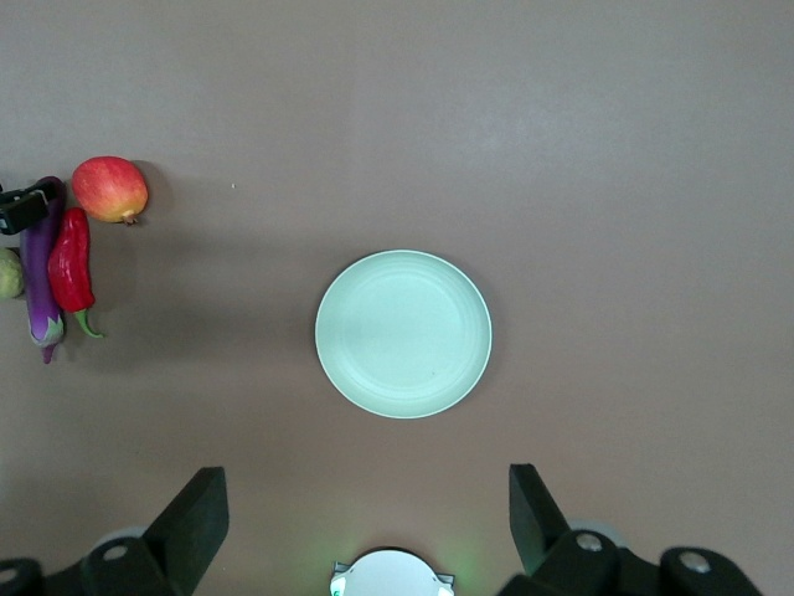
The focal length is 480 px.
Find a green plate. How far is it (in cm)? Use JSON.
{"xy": [403, 322], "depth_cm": 62.4}
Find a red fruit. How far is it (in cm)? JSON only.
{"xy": [108, 185], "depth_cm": 56.0}
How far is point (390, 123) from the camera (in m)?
0.57
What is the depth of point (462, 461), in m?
0.67
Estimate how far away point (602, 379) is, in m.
0.63
